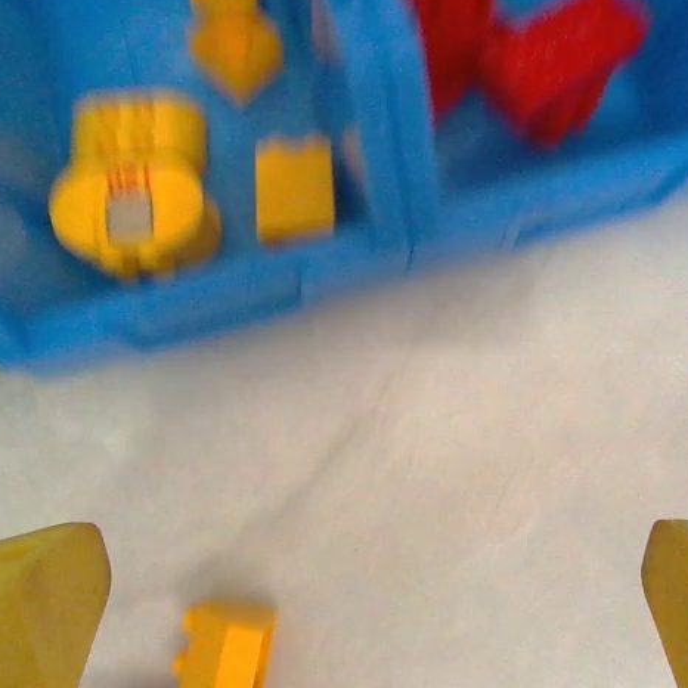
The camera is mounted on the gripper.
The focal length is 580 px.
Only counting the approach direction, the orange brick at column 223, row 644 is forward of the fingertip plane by 65 millimetres.
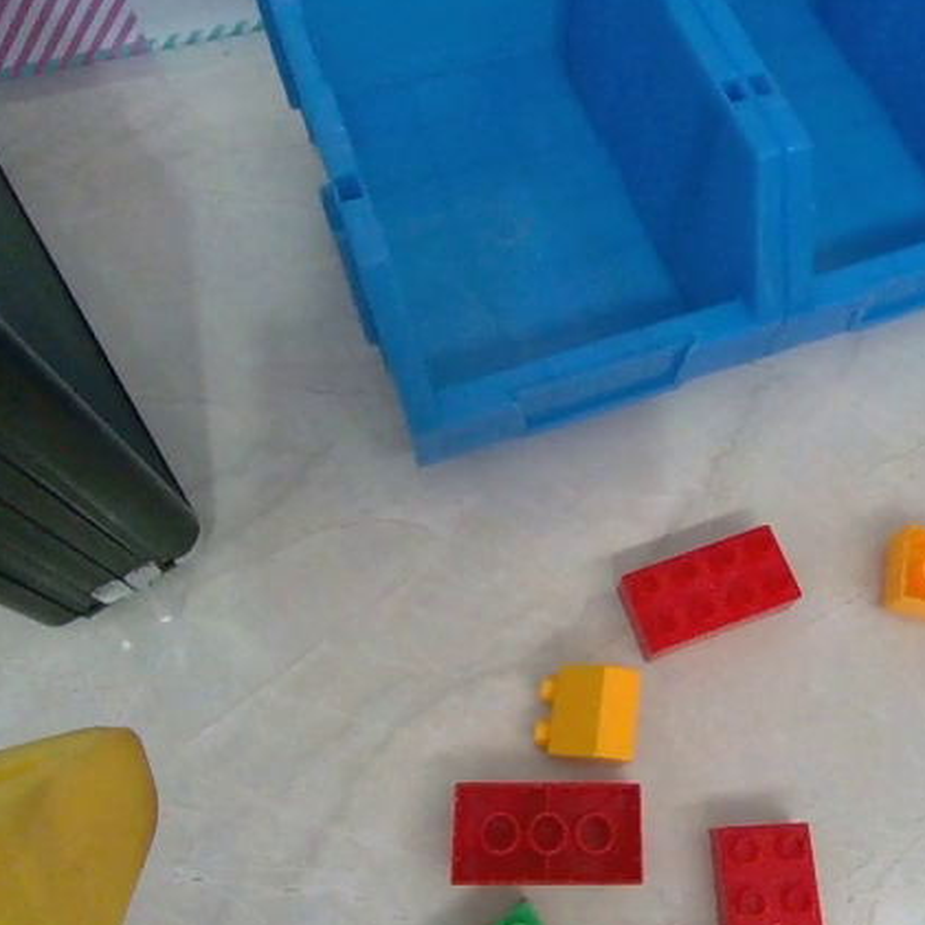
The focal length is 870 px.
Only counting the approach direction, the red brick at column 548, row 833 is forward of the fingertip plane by 137 millimetres.
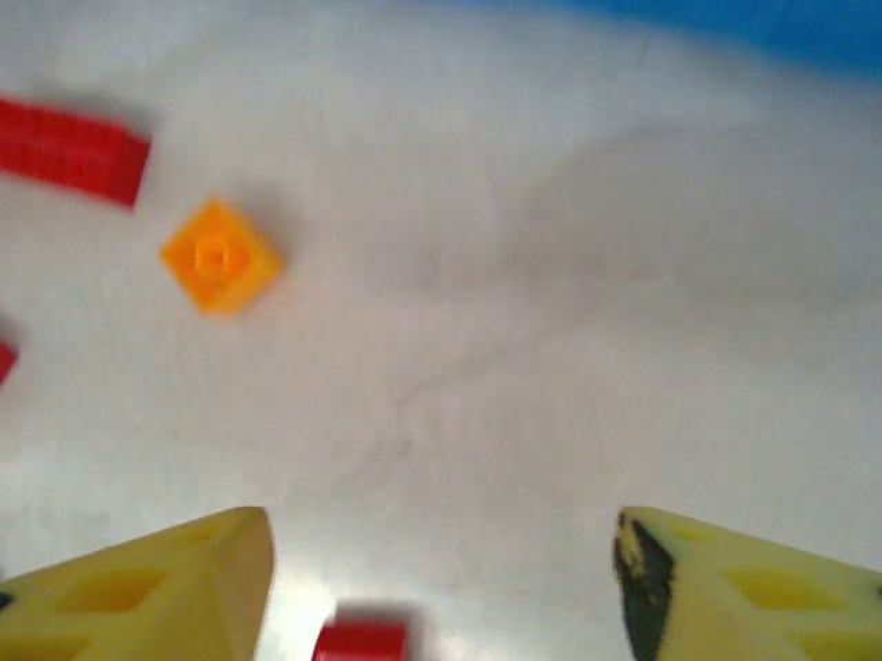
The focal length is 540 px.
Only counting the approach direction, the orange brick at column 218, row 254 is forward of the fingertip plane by 125 millimetres.
